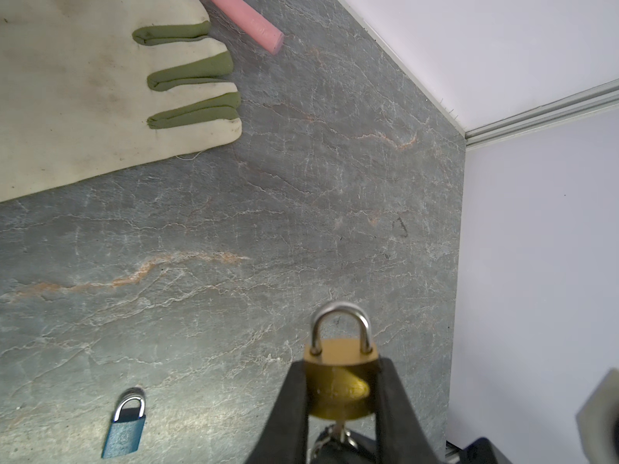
(1) Estimate depth: the brass padlock at (341, 377).
1: 8 centimetres
2: 4 centimetres
Solution: 1: 8 centimetres
(2) What's the depth to the spot at (77, 79)?
1: 23 centimetres
2: 11 centimetres
3: 5 centimetres
Solution: 1: 23 centimetres
(3) For this image, determine the depth of the spot at (425, 242).
1: 52 centimetres
2: 35 centimetres
Solution: 1: 52 centimetres
(4) What is the true 3D distance from the brass padlock at (341, 377) to the spot at (77, 79)?
1: 47 centimetres
2: 12 centimetres
3: 30 centimetres
4: 19 centimetres
Solution: 3: 30 centimetres
(5) Now determine: the spot at (110, 16) or the spot at (480, 146), which is farther from the camera?
1: the spot at (110, 16)
2: the spot at (480, 146)
Solution: 2: the spot at (480, 146)
(6) From where this photo was taken, how far away is the spot at (369, 188)?
1: 20 centimetres
2: 43 centimetres
Solution: 2: 43 centimetres
(7) What's the z-distance of the spot at (120, 344) from the camera?
1: 25 centimetres
2: 78 centimetres
3: 44 centimetres
Solution: 1: 25 centimetres
